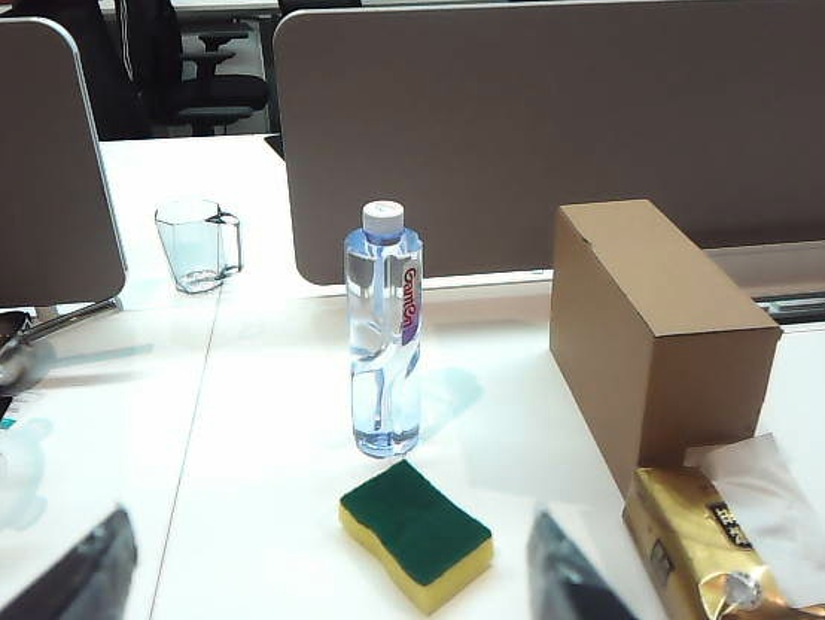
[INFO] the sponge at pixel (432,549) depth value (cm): 48.9
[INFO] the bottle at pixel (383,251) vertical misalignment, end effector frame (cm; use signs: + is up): -16.4
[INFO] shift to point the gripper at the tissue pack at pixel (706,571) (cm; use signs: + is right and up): 20.7, -30.4
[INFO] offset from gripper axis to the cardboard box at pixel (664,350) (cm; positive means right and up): 19.6, -20.4
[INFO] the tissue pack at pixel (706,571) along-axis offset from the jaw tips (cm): 22.3
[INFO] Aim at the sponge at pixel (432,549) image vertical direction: down
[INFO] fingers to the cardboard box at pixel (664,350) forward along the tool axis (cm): 32.4
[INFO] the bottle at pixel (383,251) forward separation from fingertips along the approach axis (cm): 39.5
